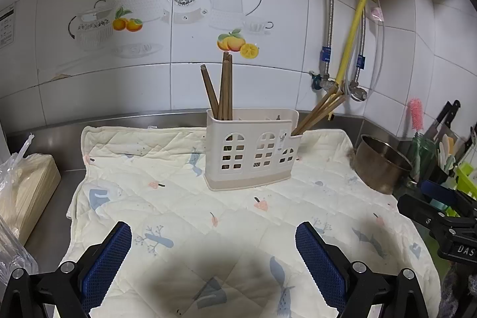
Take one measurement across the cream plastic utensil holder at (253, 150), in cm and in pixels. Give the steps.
Real size ≈ 15.5 cm
Opposite edges: (251, 108), (253, 186)
Size in the image = √((253 - 251)² + (186 - 108)²) = 78 px
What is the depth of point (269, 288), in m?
0.23
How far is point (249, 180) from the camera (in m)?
0.40
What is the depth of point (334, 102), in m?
0.32
